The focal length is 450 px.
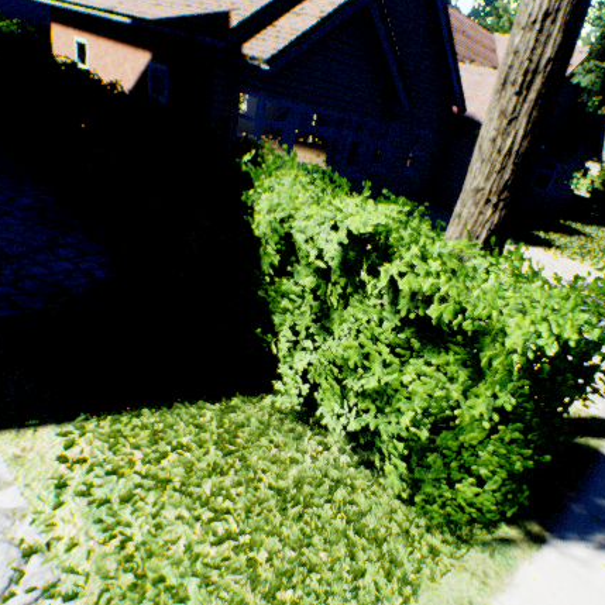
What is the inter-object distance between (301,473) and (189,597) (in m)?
1.29

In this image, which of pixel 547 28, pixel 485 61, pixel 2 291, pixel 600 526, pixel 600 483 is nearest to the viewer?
pixel 547 28

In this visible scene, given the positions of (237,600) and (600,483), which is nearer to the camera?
(237,600)

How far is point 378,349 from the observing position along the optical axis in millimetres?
3692

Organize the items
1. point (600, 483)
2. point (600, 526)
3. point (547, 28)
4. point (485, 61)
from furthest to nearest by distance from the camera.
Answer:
point (485, 61)
point (600, 483)
point (600, 526)
point (547, 28)

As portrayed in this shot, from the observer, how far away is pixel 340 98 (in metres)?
11.9

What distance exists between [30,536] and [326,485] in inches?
84.0

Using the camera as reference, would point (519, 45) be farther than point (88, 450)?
No

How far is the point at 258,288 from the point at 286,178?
1.13m

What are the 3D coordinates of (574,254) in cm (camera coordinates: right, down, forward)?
(982, -171, 1532)

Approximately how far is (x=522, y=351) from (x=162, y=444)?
3062 mm

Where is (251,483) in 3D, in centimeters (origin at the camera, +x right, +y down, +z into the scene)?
(-40, 152, 375)

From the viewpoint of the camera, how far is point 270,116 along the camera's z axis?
24076 millimetres

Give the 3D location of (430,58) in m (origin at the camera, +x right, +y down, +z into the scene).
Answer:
(4.35, -8.04, 15.14)

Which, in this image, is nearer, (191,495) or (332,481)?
(191,495)

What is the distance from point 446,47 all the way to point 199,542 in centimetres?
1620

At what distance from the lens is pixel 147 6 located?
1275cm

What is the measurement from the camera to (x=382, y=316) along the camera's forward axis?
3549 mm

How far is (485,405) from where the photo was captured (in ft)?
10.0

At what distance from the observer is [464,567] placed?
3.26 m

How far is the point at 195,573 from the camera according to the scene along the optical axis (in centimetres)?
299

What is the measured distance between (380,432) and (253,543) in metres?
1.47

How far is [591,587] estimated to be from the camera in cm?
323
